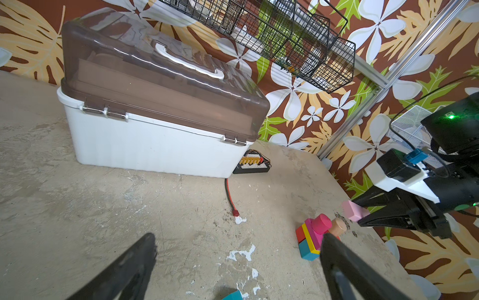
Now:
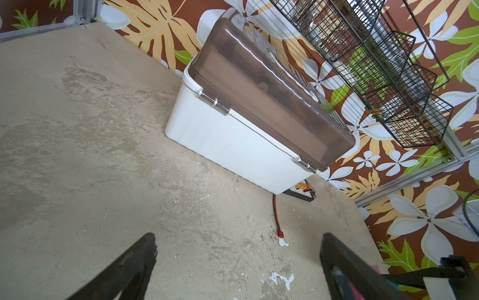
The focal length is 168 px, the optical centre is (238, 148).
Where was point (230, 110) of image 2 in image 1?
[127, 114]
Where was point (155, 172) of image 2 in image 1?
[71, 205]
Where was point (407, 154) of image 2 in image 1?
[343, 97]
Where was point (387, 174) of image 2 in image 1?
[334, 121]
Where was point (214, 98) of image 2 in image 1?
[102, 108]
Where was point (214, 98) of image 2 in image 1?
[103, 108]
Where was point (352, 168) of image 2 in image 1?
[303, 127]
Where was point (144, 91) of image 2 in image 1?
[46, 125]
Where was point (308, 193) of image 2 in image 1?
[263, 165]
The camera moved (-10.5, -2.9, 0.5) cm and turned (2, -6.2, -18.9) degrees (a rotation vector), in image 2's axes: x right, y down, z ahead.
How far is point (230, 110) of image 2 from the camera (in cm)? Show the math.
In image 1: (127, 114)
Lens distortion: small
Corrected for the turn = (127, 114) rotated by (-2, 6.2, 18.9) degrees = (167, 93)
Disparity in x = 167 − 230 = -63 px
Pixels from centre = 167 − 238 = -71 px
Depth = (focal length × move right − pixels from centre × move ahead) / disparity = (168 × (-10.5) − (-71) × 0.5) / (-63) = (-1764 − (-35.5)) / (-63) = -1728.5 / (-63) = 27.4 cm
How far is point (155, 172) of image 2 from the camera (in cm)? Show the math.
In image 1: (71, 205)
Lens distortion: small
Corrected for the turn = (71, 205) rotated by (-2, 6.2, 18.9) degrees = (94, 156)
Disparity in x = 94 − 155 = -61 px
Pixels from centre = 94 − 238 = -144 px
Depth = (focal length × move right − pixels from centre × move ahead) / disparity = (168 × (-10.5) − (-144) × 0.5) / (-61) = (-1764 − (-72)) / (-61) = -1692 / (-61) = 27.7 cm
